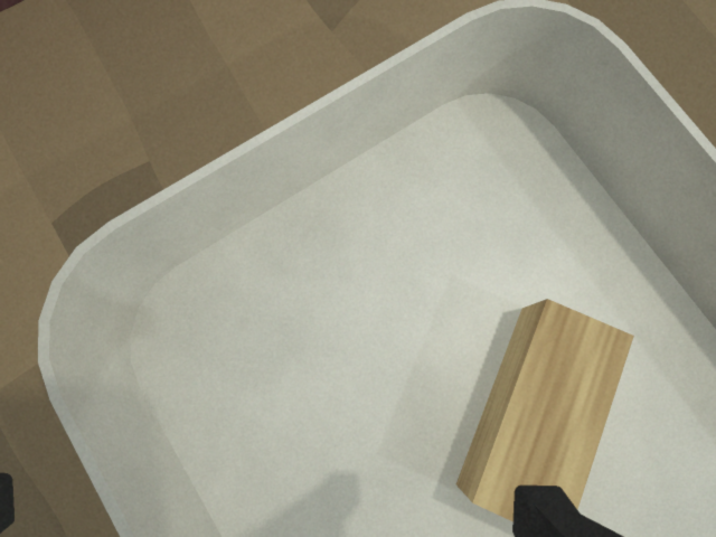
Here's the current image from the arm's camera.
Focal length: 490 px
To center the bin located at x=401, y=297 on the tool axis, the gripper moves 32 millimetres to the right and 22 millimetres up.
Measured in the wrist cam image, the point at x=64, y=6's vertical distance from the end effector's aim line is 143 millimetres up.
The remaining forward travel before the fingers are even with the block located at x=545, y=407 is 66 millimetres.
